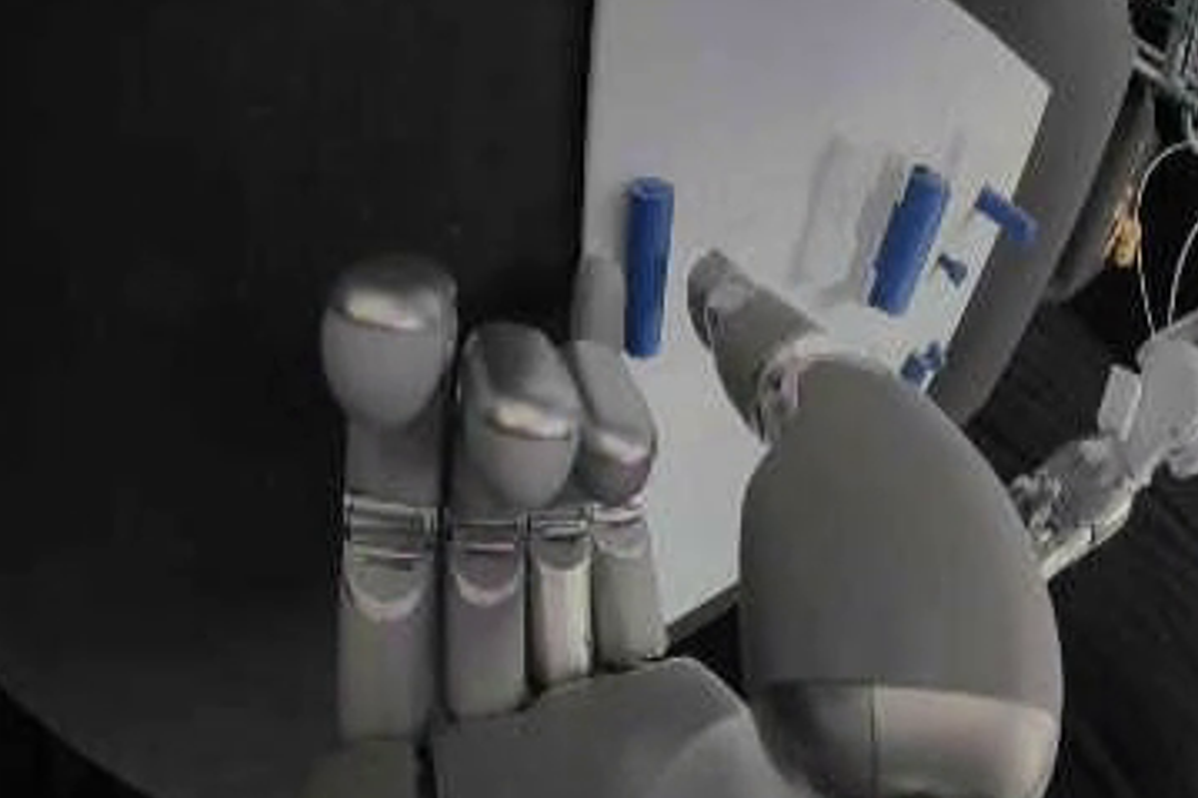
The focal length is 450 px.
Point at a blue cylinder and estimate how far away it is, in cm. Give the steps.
Location: (916, 222)
Endpoints: (884, 307), (933, 172)
Size in pixels = sqrt((933 - 884)^2 + (307 - 172)^2) = 144 px
Physical size: about 5.9 cm
Depth = focal length * physical size / size in pixels = 450 * 5.9 / 144 = 18.4 cm
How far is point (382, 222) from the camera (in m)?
0.108
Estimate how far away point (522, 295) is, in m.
0.144
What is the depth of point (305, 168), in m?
0.089
